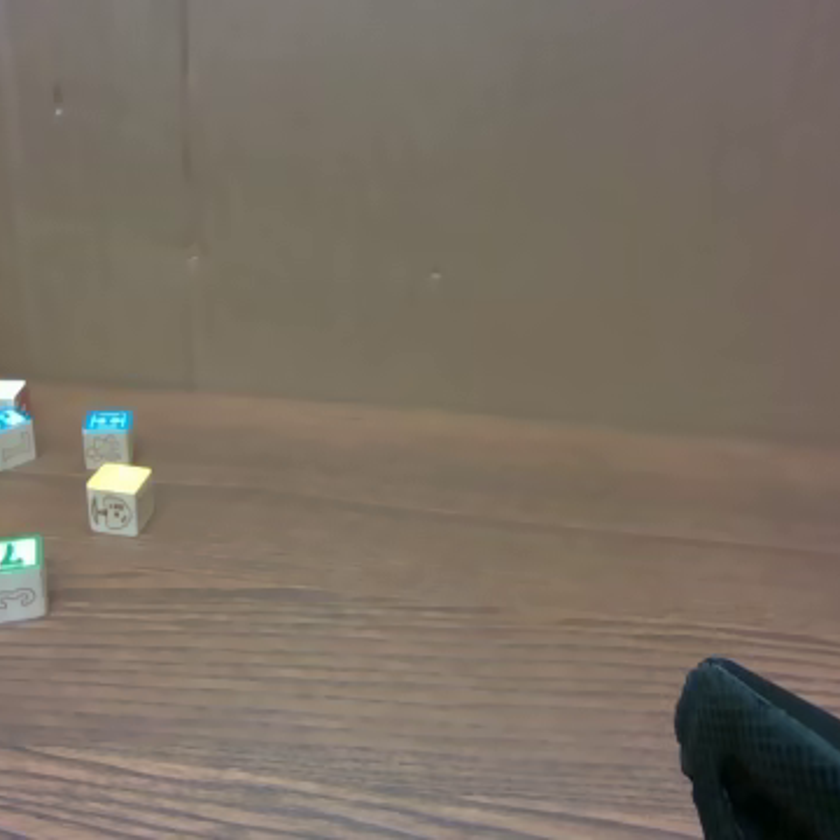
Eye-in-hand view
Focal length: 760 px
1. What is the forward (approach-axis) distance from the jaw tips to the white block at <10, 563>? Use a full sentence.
In the pointing direction, the distance still to close between the jaws and the white block at <10, 563> is 23.3 centimetres.
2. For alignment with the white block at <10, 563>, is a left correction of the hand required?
yes
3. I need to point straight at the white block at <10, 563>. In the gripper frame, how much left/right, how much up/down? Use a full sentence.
The alignment correction needed for the white block at <10, 563> in gripper coordinates is 15.2 centimetres left and 14.7 centimetres down.
